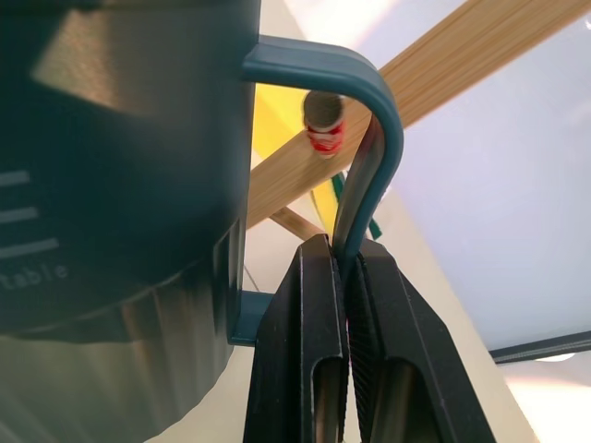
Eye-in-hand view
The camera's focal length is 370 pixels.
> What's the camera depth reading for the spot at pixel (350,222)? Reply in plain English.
About 0.077 m.
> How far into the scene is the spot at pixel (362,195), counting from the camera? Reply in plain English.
Close to 0.073 m.
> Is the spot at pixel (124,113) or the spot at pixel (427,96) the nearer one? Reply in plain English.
The spot at pixel (124,113) is closer.
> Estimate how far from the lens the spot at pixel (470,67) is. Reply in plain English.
Maybe 0.122 m.
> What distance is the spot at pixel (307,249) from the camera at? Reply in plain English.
Looks like 0.082 m.
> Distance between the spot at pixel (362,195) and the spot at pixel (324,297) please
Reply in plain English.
Just about 0.022 m.
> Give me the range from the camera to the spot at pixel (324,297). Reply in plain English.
About 0.069 m.
